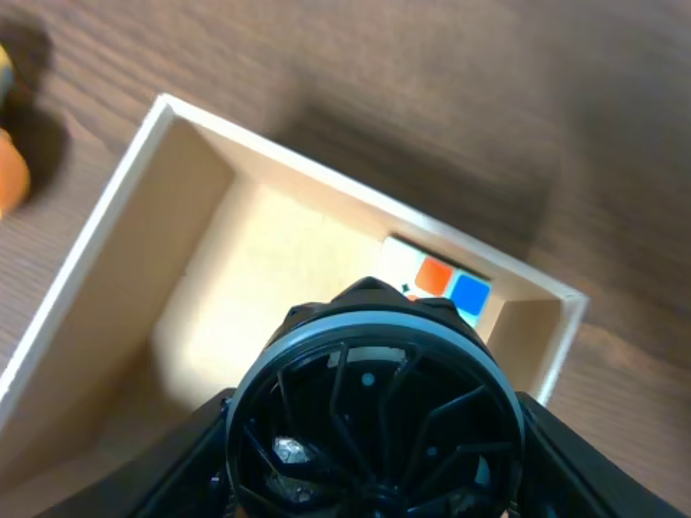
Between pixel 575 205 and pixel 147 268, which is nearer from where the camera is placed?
pixel 147 268

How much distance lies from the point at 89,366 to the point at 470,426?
206mm

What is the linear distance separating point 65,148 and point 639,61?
0.36 meters

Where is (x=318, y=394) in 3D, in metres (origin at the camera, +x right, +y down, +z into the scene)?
(-0.004, 0.023, 0.081)

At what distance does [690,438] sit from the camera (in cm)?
25.8

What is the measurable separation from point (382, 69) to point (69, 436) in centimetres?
26.8

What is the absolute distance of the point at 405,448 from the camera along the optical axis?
3.13 inches

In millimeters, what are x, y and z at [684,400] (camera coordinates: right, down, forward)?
(198, 83, 260)

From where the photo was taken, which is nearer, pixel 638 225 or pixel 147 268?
pixel 147 268

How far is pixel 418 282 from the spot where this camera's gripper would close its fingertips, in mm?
129

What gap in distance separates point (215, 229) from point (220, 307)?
4.6 cm

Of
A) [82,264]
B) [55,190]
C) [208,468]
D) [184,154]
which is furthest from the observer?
[55,190]

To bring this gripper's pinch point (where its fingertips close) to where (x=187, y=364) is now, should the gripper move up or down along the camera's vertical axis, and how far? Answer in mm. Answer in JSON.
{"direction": "down", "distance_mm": 27}

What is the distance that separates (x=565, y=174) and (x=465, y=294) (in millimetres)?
121

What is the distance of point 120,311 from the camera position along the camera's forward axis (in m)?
0.23

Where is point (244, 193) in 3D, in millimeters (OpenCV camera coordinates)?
(-60, -39, 284)

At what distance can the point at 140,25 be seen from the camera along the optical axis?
0.993 ft

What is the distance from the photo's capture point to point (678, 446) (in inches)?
10.14

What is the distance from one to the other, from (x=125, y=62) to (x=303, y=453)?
30.0 cm

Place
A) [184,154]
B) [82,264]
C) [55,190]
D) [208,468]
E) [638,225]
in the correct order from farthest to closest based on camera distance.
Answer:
[55,190] → [638,225] → [184,154] → [82,264] → [208,468]

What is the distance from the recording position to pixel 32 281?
28.8cm

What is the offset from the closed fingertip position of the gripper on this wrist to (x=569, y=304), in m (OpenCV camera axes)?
(0.081, -0.017, 0.079)

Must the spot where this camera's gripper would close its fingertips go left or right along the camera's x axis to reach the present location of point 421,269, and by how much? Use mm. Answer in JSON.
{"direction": "right", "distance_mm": 31}

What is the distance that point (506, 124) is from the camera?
0.929ft

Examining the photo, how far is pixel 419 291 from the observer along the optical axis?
218 mm

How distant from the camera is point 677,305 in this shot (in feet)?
0.87

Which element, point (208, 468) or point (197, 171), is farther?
point (197, 171)
